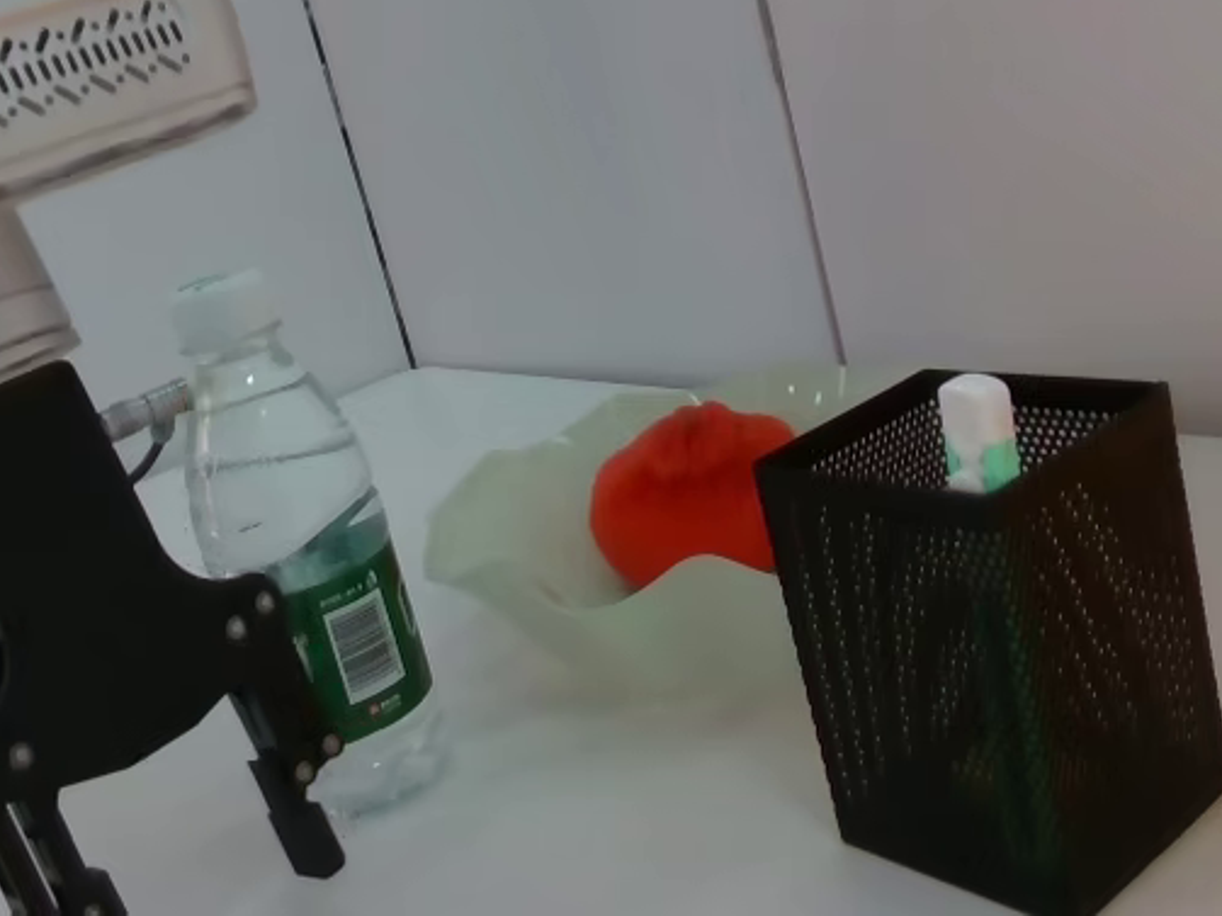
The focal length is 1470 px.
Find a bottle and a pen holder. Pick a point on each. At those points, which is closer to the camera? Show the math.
Bottle: at (283, 501), depth ≈ 45.5 cm
Pen holder: at (1006, 666), depth ≈ 33.1 cm
Comparison: 33.1 < 45.5
Answer: pen holder
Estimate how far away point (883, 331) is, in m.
0.714
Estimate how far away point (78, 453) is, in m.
0.352
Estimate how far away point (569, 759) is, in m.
0.478
